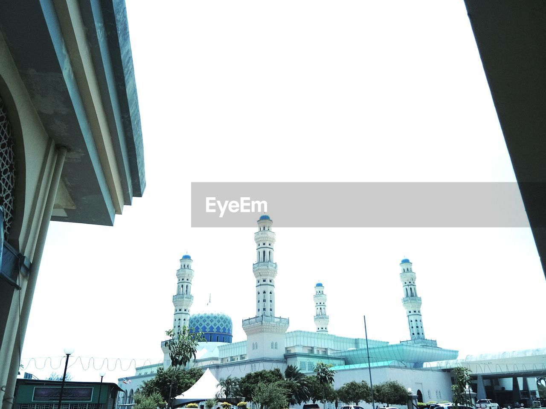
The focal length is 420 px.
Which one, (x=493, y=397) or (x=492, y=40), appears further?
(x=493, y=397)

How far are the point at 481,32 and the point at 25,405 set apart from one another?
29.1 m

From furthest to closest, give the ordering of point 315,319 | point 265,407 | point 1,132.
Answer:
point 315,319
point 265,407
point 1,132

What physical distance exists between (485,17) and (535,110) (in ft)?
1.77

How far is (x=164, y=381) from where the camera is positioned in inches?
1938

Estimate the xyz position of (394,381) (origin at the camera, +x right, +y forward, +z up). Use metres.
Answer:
(13.80, 48.06, -20.08)

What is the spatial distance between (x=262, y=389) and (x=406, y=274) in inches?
1691

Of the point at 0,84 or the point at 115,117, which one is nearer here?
the point at 0,84

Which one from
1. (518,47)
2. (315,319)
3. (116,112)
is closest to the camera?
(518,47)

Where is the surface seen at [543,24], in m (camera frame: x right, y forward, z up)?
(1.07, 1.68, 0.71)

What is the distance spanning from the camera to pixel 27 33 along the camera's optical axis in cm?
542

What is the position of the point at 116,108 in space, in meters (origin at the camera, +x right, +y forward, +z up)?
(-2.97, 8.05, 1.82)

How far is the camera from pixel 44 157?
25.2 ft

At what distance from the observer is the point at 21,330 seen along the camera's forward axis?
23.4ft

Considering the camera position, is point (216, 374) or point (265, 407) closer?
point (265, 407)

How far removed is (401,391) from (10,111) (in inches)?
1889

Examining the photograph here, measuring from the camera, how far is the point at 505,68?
6.15 feet

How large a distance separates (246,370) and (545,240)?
60.5 meters

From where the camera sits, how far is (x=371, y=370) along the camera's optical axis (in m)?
50.9

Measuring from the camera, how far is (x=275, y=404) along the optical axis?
3444cm

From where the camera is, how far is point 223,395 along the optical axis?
52000mm

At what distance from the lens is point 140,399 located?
44.2 metres

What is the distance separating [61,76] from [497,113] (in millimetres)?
6000
